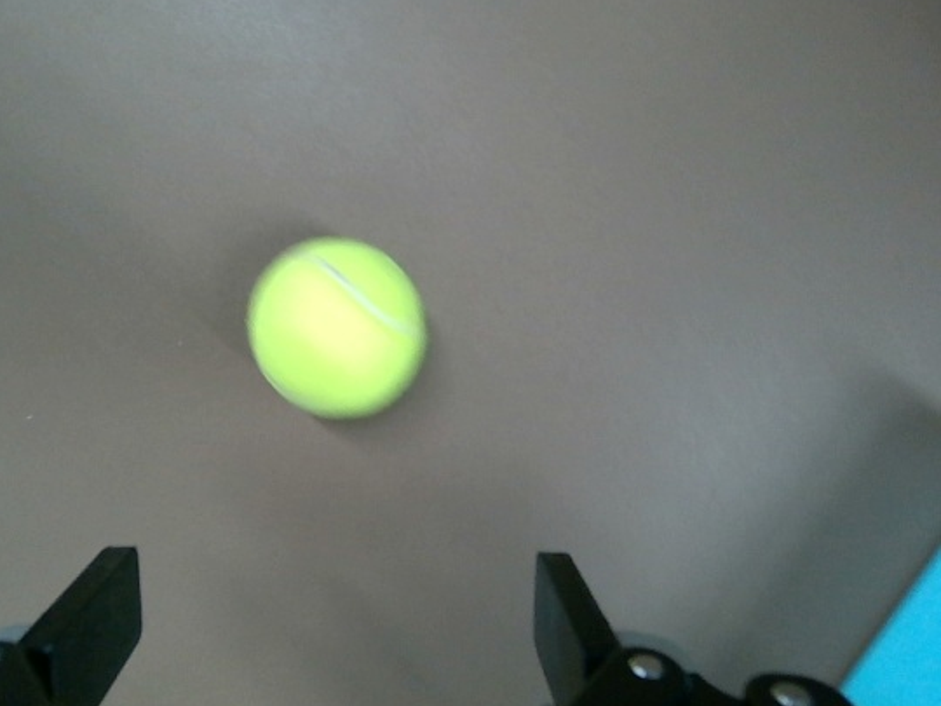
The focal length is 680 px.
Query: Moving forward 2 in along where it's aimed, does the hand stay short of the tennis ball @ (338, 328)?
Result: Yes
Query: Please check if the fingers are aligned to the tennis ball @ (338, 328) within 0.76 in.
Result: No
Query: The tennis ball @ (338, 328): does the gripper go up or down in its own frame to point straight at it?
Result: Up
